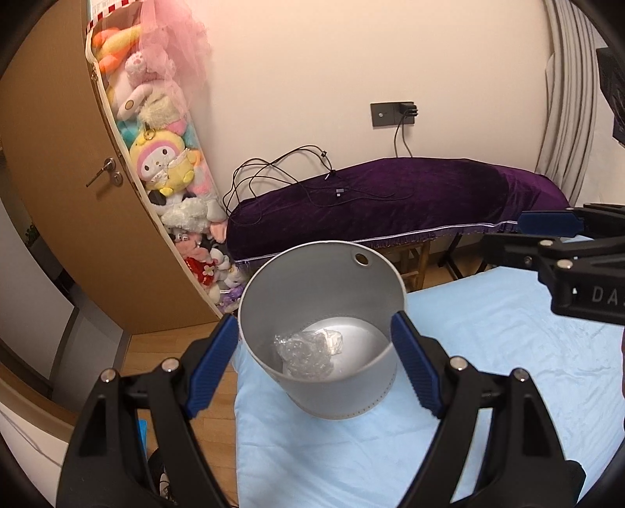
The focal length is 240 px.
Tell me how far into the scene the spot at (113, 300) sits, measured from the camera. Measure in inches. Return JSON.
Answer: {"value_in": 41.2}
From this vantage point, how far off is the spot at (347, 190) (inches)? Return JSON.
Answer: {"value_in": 28.7}
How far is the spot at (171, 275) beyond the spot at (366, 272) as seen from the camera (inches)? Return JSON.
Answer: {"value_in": 22.6}
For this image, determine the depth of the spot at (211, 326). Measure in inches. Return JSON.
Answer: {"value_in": 48.8}
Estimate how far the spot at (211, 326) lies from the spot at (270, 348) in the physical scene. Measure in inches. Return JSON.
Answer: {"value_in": 40.0}
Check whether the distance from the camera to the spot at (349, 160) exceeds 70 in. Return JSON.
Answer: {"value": false}
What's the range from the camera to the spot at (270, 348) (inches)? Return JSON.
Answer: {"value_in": 15.5}
